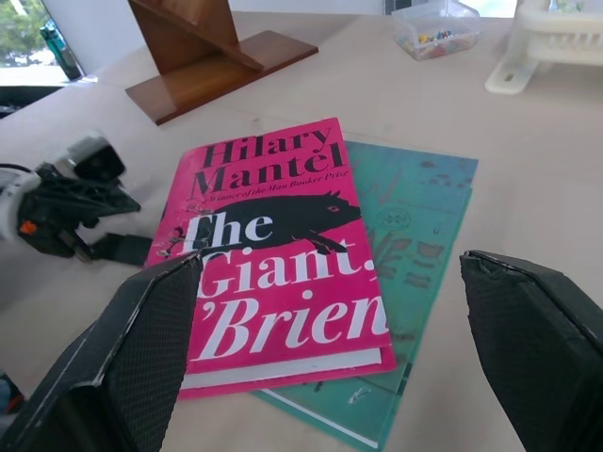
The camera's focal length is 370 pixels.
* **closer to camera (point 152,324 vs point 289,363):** point 152,324
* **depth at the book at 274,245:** 0.24 m
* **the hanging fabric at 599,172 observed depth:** not in this picture
